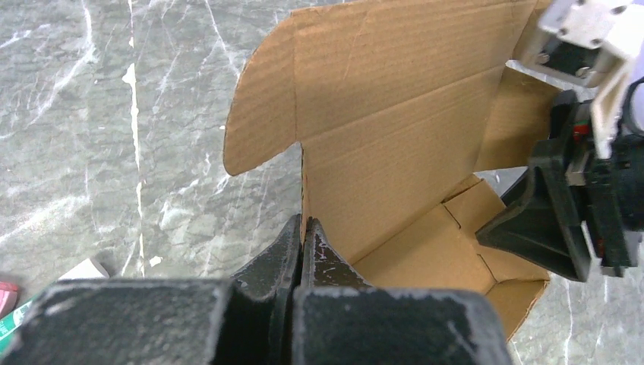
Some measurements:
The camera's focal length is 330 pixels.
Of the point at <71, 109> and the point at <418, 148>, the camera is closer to the point at <418, 148>.
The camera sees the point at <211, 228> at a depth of 256mm.
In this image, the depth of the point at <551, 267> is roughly 226mm.
